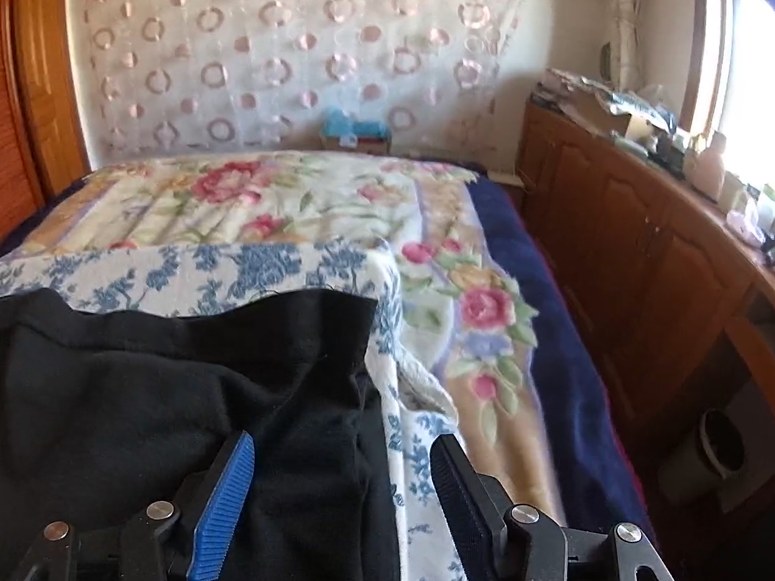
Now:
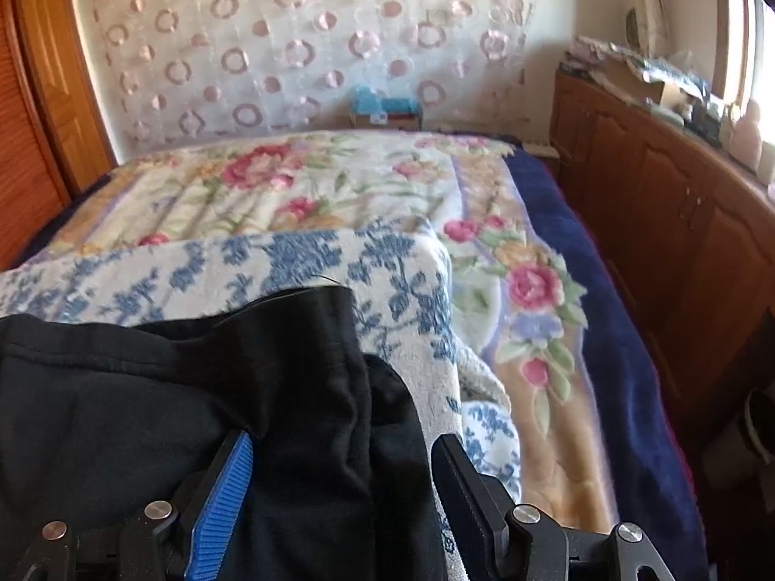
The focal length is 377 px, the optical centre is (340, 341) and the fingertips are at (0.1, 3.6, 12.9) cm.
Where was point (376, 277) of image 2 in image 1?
[331, 285]
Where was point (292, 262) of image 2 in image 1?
[257, 270]
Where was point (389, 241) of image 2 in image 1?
[344, 255]
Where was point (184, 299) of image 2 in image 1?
[158, 298]
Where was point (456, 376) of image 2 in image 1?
[403, 387]
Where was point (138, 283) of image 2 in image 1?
[116, 281]
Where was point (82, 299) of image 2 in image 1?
[63, 293]
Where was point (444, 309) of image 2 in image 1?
[386, 315]
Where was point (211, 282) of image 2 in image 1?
[183, 285]
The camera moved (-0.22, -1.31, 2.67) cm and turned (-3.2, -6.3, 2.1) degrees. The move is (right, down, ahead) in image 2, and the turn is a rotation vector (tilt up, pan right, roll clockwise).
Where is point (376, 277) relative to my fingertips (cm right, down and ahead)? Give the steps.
Same point in image 1: (331, 285)
Lens distortion: small
With the camera's turn undone = (331, 285) rotated by (3.2, 6.3, -2.1) degrees = (370, 263)
Shift in y = 263 - 277 = -14 px
Pixels from centre = 263 - 341 = -78 px
Depth = (focal length * move down - pixels from centre * move ahead) / shift = (377 * (-1.31) - (-78) * 2.67) / (-14) = (-493.87 - (-208.26)) / (-14) = -285.61 / (-14) = 20.4 cm
Right of the camera = (x - centre x) * depth / focal length = (376 - 340) * 20.4 / 377 = 1.9 cm
Down from the camera = (y - centre y) * depth / focal length = (277 - 341) * 20.4 / 377 = -3.5 cm
Offset = (right, down, depth) - fingertips = (1.9, -3.5, 20.4) - (0.1, 3.6, 12.9) = (1.8, -7.1, 7.5) cm
Would the fingertips close on that exact spot? no
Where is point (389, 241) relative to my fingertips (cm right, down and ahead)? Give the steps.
Same point in image 1: (344, 255)
Lens distortion: too large to triangulate
Depth: about 23.1 cm
Right of the camera: about 3.1 cm
Down from the camera: about -6.3 cm
Offset = (right, down, depth) - fingertips = (3.1, -6.3, 23.1) - (0.1, 3.6, 12.9) = (3.0, -9.9, 10.2) cm
Would the fingertips close on that exact spot? no
